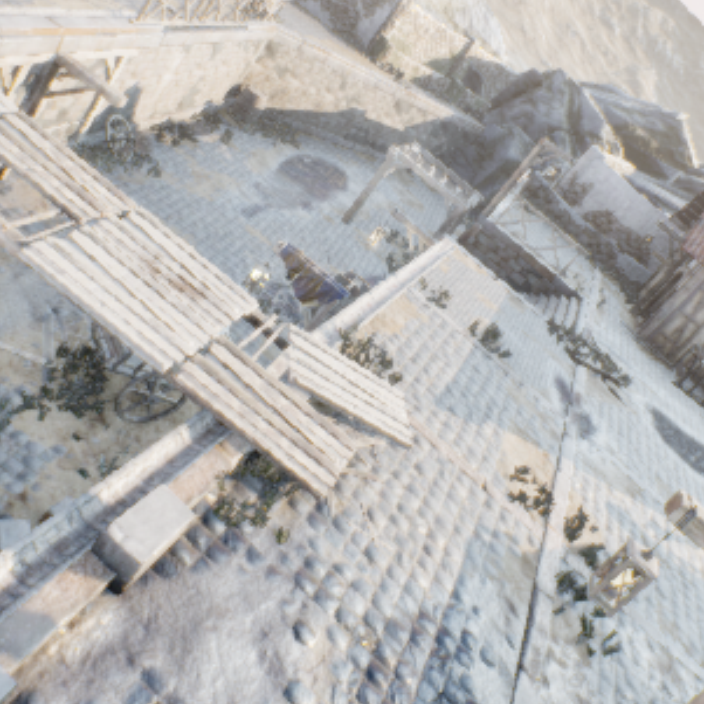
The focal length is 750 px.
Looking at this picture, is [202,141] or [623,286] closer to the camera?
[202,141]

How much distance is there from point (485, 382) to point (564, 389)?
308 centimetres

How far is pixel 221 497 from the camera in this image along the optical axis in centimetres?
754

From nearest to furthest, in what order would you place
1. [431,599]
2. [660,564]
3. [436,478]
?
1. [431,599]
2. [436,478]
3. [660,564]

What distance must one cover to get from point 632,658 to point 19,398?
9100 millimetres

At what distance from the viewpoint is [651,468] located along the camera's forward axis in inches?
595

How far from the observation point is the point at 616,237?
28199 mm

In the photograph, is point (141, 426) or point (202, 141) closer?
point (141, 426)

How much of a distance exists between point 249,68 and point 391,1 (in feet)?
32.1

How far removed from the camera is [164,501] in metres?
6.52

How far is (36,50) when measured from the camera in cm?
1300

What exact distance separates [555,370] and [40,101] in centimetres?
1178

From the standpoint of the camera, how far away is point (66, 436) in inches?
451

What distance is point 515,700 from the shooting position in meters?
7.87

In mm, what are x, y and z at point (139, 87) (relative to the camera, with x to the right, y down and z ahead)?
(-5383, -6802, 18524)

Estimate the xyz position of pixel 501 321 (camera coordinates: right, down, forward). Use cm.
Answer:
(334, -77, 1644)

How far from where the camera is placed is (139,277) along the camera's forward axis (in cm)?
888

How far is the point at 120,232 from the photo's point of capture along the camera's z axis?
30.6ft

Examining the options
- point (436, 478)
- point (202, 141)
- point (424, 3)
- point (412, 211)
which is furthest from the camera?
point (424, 3)

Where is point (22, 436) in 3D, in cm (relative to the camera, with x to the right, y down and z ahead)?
(-460, 109, 1099)

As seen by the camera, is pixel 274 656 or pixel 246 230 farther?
pixel 246 230

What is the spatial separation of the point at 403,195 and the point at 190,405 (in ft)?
66.7

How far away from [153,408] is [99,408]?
816 mm
